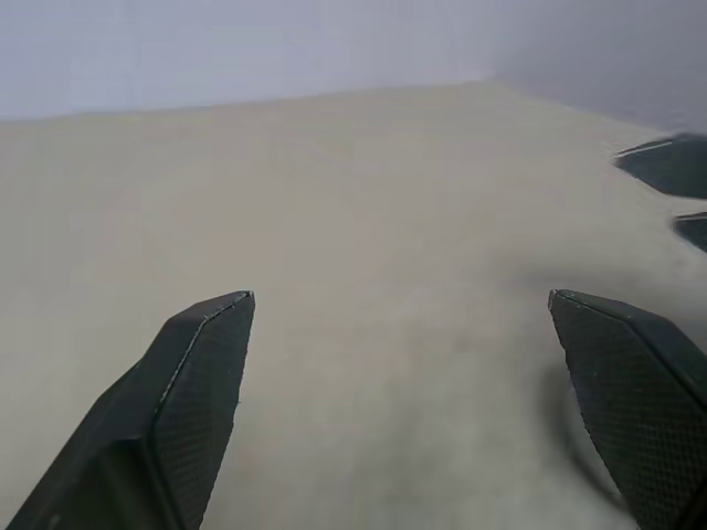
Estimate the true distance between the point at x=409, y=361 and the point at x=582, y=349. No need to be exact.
~13 cm

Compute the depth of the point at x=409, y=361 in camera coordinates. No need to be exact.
~21 cm

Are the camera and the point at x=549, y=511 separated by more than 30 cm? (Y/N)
N

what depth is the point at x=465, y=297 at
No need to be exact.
~25 cm

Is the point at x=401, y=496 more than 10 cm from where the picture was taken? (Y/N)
Y

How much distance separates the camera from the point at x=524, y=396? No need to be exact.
~19 cm

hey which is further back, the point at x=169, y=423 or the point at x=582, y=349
The point at x=582, y=349

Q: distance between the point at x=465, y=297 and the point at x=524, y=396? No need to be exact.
~7 cm

